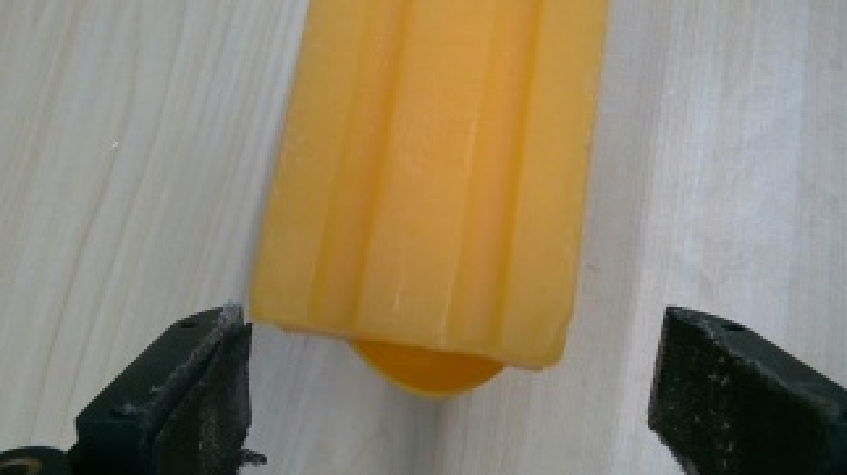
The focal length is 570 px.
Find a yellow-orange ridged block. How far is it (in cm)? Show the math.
Pixel: (423, 229)
Endpoints: (279, 165), (584, 200)
Apparent size = √((584 − 279)² + (200 − 165)²) = 307 px
True size ≈ 6.9 cm
Depth = focal length × true size ÷ apparent size = 570 × 6.9 ÷ 307 = 12.8 cm
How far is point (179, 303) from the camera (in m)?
0.22
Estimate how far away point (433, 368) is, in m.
0.14
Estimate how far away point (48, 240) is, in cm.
23.2
